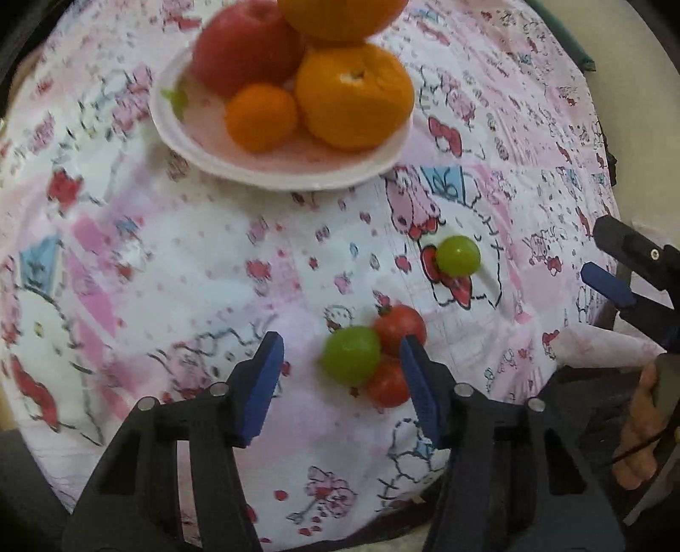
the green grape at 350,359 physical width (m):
0.030
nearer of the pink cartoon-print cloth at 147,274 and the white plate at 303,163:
pink cartoon-print cloth
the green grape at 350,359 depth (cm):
12.9
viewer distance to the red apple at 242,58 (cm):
11.0
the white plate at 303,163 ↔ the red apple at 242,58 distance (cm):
8.5
